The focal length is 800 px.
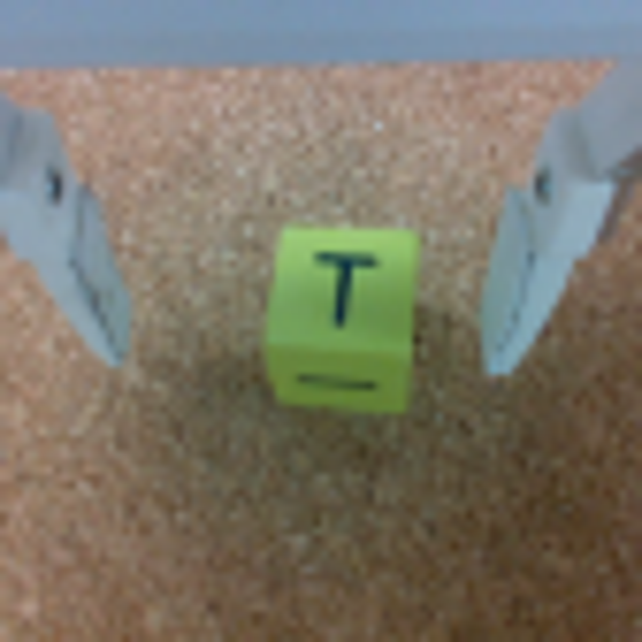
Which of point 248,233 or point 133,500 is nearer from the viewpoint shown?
point 133,500

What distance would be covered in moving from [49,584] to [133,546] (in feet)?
0.07

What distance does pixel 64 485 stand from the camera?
0.669 ft

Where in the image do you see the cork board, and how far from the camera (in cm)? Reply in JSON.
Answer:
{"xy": [324, 538], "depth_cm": 19.5}

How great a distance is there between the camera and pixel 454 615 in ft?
0.61

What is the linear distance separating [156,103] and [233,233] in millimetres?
61

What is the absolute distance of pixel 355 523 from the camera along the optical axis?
0.645 ft

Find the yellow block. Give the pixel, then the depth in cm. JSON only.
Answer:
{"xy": [340, 317], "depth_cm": 18.6}

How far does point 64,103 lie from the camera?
0.27 metres

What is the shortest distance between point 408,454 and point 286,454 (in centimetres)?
3.1

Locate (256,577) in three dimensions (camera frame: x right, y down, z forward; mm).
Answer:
(-17, 61, 191)

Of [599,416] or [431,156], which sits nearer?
[599,416]

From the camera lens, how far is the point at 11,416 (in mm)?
214

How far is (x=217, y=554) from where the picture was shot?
0.19 metres

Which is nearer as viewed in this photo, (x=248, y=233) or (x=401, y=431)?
(x=401, y=431)

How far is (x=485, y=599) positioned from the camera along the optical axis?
0.614 feet

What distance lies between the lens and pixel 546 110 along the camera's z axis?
0.26 metres

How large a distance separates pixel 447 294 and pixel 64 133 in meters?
0.14

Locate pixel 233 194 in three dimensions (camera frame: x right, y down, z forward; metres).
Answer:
(-0.030, -0.039, 0.248)
